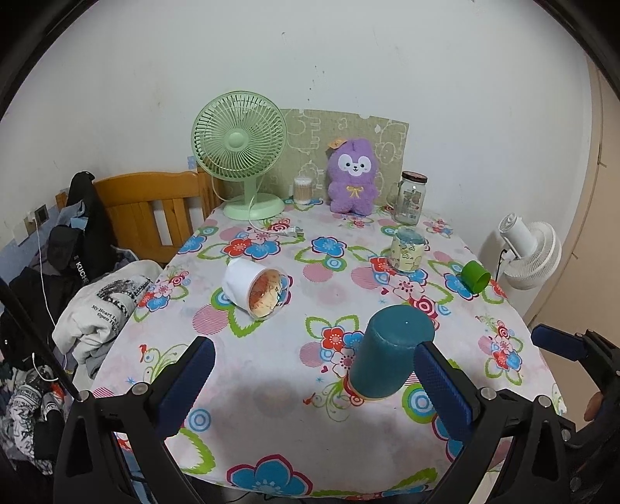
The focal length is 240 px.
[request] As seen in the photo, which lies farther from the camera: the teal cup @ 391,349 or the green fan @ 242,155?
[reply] The green fan
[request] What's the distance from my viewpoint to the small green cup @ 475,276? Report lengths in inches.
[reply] 15 inches
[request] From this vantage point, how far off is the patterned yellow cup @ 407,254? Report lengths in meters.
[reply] 0.41 meters
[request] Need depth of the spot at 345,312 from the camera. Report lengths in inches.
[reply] 14 inches
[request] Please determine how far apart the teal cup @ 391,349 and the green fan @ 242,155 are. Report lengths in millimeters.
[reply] 475 millimeters
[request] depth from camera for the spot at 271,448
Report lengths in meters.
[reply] 0.19 meters
